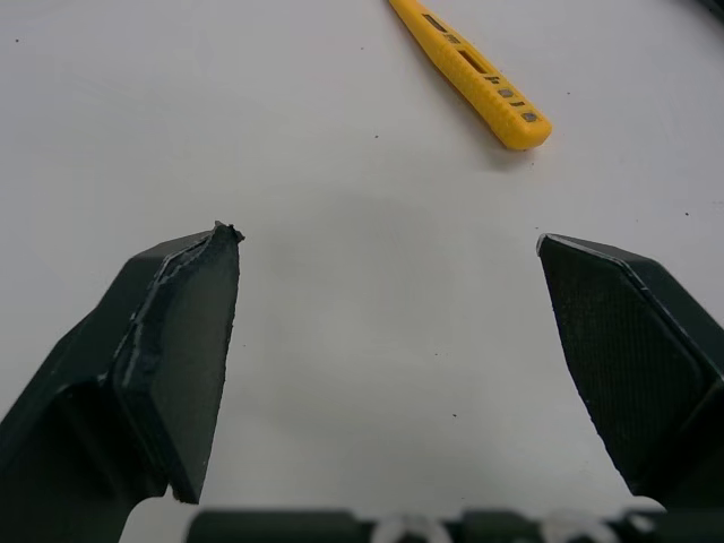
I'd like to know how much farther the tester pen at (x=475, y=77) is than point (x=560, y=240) from where the camera is. I need it in cm. Answer: 9.1
What's the 3D distance point (x=629, y=406) to the tester pen at (x=475, y=77) (cm)? Answer: 15.2
Find the distance between point (x=391, y=50) and the camera. I need it in cm. Answer: 21.4
